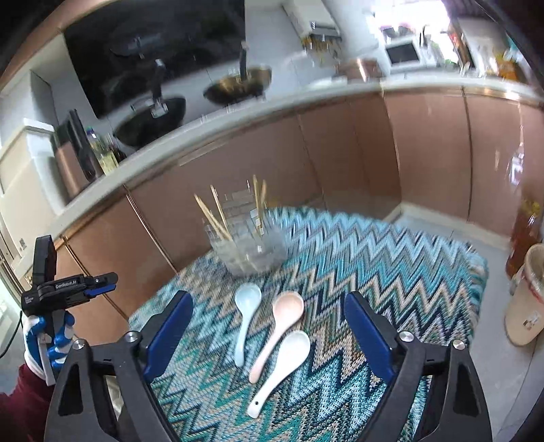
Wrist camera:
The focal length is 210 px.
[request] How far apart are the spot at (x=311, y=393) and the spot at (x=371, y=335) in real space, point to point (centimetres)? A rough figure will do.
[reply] About 19 centimetres, straight-line.
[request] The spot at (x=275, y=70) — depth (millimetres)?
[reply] About 1028 millimetres from the camera.
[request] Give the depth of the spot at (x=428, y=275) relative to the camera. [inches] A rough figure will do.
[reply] The spot at (x=428, y=275) sits about 10 inches away.
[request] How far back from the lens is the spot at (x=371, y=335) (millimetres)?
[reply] Depth: 75 millimetres.
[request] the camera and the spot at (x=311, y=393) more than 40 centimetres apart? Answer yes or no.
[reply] No.
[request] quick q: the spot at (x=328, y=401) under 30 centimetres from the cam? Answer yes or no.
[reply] Yes.
